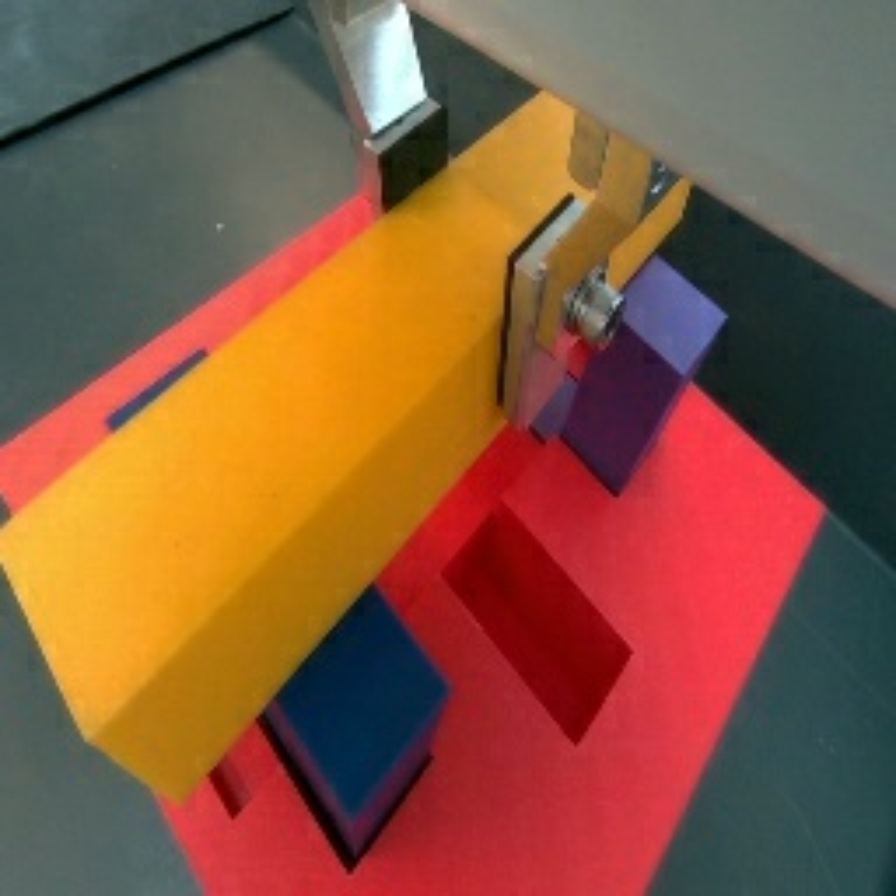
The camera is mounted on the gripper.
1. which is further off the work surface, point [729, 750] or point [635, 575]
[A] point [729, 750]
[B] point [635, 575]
B
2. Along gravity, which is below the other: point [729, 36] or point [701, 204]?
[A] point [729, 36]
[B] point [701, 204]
B
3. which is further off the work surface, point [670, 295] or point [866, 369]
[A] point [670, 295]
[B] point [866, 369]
A
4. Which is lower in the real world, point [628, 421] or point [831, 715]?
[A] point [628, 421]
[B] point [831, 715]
B
